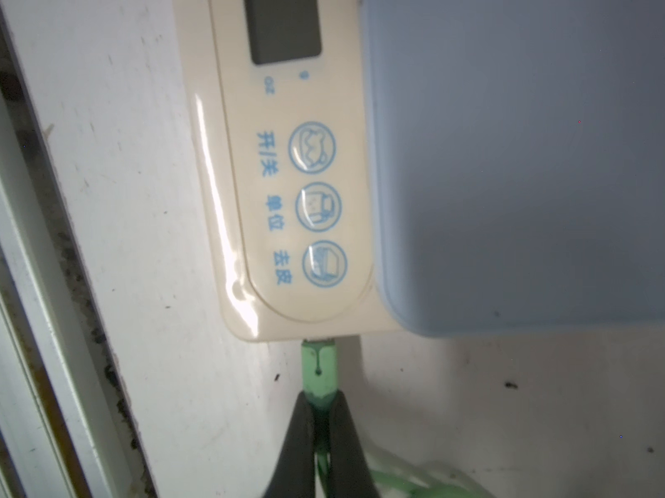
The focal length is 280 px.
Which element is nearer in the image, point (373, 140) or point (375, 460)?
point (373, 140)

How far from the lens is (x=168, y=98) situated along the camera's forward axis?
3.51 inches

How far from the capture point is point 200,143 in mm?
74

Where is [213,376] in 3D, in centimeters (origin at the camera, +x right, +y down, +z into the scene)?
(-4.5, 4.5, 10.4)

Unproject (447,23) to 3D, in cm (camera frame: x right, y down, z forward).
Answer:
(2.6, -4.9, 6.6)

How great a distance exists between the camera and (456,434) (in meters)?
0.107

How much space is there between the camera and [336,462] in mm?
66

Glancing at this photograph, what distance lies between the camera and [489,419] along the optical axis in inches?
4.17

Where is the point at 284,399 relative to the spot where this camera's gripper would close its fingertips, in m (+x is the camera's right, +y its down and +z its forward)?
(-0.014, 0.003, 0.010)

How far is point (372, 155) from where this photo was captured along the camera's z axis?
0.071 m

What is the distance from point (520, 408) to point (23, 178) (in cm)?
19.7

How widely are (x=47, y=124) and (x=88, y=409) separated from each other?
101 millimetres

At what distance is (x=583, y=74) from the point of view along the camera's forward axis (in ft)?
0.221

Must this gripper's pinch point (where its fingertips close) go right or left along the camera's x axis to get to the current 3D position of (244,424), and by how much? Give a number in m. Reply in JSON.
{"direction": "left", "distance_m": 0.030}

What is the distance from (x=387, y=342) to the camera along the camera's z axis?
0.334 feet

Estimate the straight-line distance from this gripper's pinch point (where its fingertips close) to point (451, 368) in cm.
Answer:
4.8

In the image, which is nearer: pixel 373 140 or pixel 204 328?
pixel 373 140

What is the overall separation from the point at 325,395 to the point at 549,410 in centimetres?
8.4

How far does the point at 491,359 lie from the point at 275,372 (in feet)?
0.255

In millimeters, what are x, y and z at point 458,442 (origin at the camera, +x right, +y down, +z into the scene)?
(47, 67, 107)

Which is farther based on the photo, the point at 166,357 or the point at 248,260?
the point at 166,357

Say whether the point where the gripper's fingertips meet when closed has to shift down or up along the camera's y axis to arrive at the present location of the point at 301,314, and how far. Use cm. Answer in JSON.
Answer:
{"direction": "up", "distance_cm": 3.3}

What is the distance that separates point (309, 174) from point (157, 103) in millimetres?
61

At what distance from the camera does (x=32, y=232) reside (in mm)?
98
